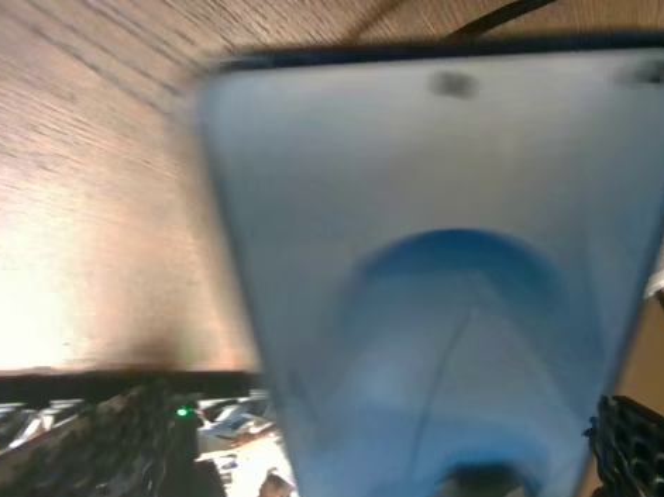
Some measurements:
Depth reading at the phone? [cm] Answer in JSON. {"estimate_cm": 7.5}
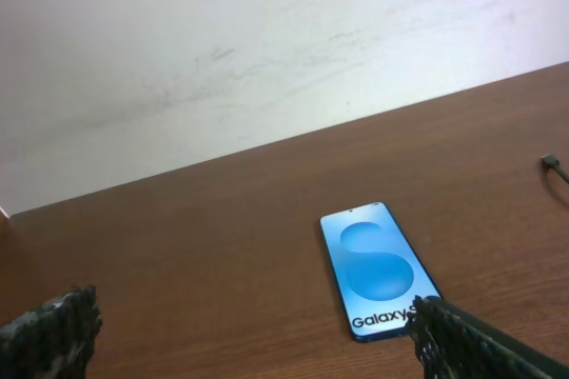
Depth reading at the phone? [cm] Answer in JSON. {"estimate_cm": 29.4}
